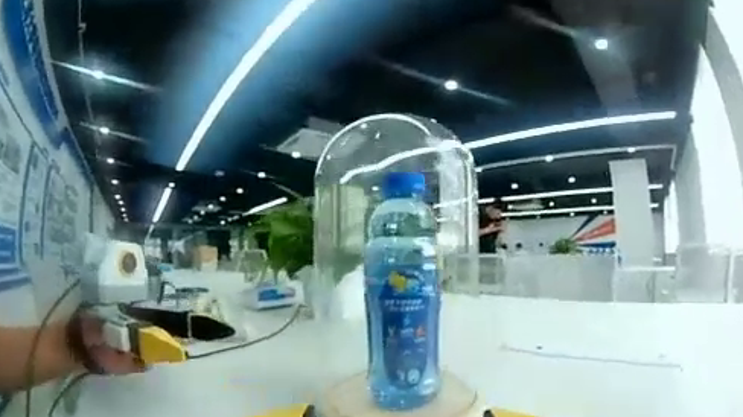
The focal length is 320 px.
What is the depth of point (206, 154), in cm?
417.5
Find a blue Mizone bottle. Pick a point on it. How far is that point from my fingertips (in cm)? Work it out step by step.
Where the fingertips would meet: at (427, 386), depth ~ 12.8 cm
Blue Mizone bottle: at (404, 291), depth ~ 25.3 cm
Forward = object depth - fingertip depth = 25.3 - 12.8 = 12.5 cm
Right of the fingertips ~ -0.8 cm
Down from the fingertips ~ -2.7 cm
Total distance = sqrt(forward**2 + right**2 + down**2) = sqrt(12.5**2 + (-0.8)**2 + (-2.7)**2) = 12.8 cm
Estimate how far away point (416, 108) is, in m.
3.549
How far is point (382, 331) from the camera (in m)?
0.260
